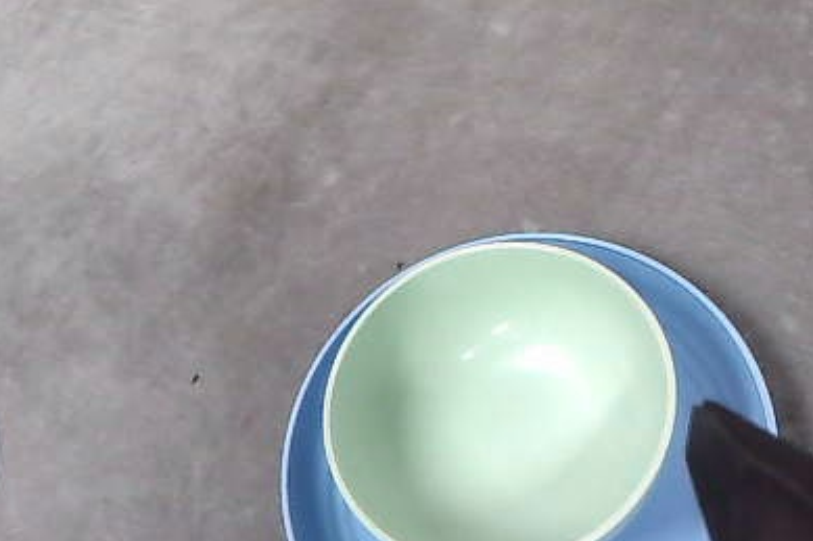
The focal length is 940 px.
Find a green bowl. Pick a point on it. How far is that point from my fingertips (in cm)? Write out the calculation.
Where the fingertips would meet: pixel (348, 434), depth ≈ 12.3 cm
Green bowl: pixel (502, 389), depth ≈ 41.5 cm
Forward = object depth - fingertip depth = 41.5 - 12.3 = 29.2 cm
Right of the fingertips ≈ 7.0 cm
Down from the fingertips ≈ 5.0 cm
Straight-line distance = sqrt(forward^2 + right^2 + down^2) = sqrt(29.2^2 + 7.0^2 + 5.0^2) = 30.4 cm
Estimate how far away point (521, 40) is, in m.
0.541
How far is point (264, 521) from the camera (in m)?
0.428
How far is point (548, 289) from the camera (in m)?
0.399
